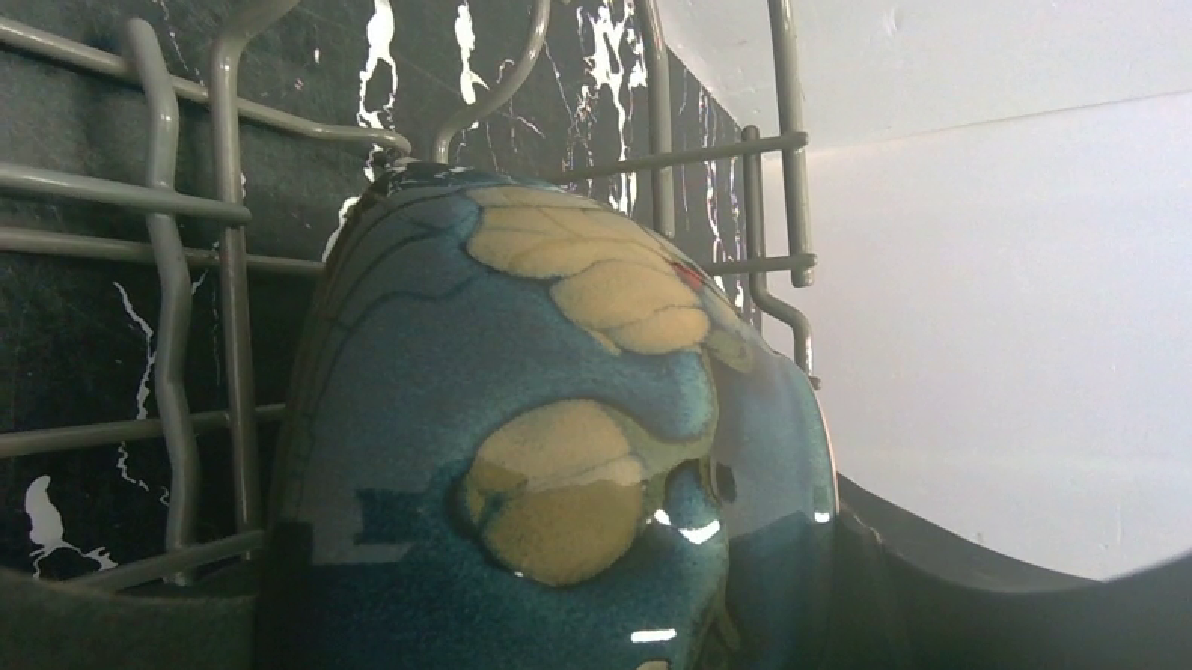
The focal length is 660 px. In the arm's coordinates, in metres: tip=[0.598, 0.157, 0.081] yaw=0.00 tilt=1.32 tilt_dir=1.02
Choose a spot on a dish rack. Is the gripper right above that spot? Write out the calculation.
Dish rack: at (152, 199)
Where the gripper would land: (434, 444)
Offset right in the image ≈ -0.074 m
Offset up in the image ≈ 0.041 m
Image right, in the arm's axes = (cos(yaw), sin(yaw)) = (cos(0.00), sin(0.00)) = (1.000, 0.000)
Image up, in the arm's axes = (-sin(yaw), cos(yaw)) = (0.000, 1.000)
Move = offset right * image right + offset up * image up = -0.074 * (1.000, 0.000) + 0.041 * (0.000, 1.000) = (-0.074, 0.041) m
New position = tip + move = (0.598, 0.157) + (-0.074, 0.041) = (0.524, 0.198) m
Distance to move = sqrt((-0.074)^2 + 0.041^2) = 0.085 m
Lined up (within 0.02 m)? 0.085 >= 0.02, so no
